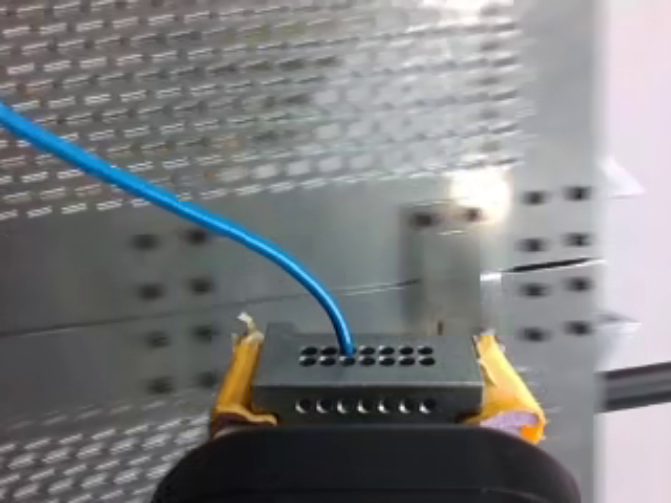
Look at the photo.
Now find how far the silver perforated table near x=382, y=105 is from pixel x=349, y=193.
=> ~5.7 centimeters
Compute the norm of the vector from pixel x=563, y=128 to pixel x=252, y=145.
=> ~19.5 centimeters
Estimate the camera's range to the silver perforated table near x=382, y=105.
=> ~38.7 centimeters
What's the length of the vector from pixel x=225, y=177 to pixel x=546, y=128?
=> ~20.2 centimeters
